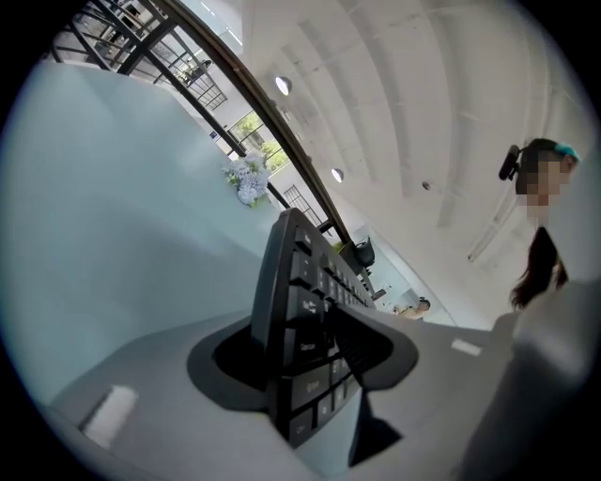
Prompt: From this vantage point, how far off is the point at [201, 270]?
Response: 0.127 metres

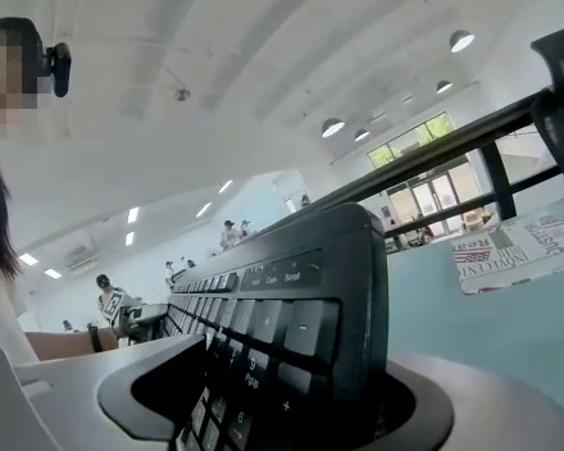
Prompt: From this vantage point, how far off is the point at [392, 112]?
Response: 5.104 metres

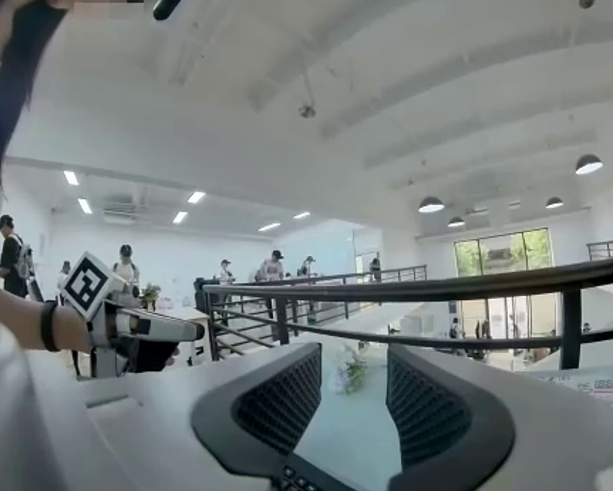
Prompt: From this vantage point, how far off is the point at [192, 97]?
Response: 2.581 metres

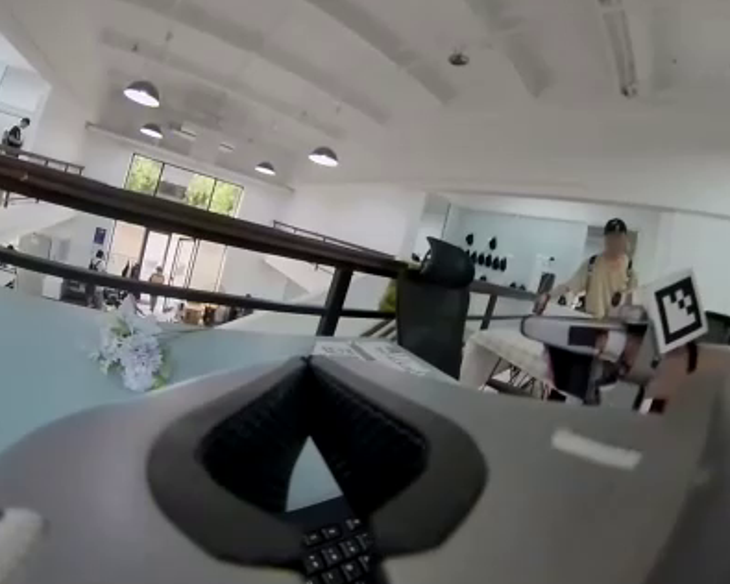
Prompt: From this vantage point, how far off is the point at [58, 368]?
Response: 0.255 metres

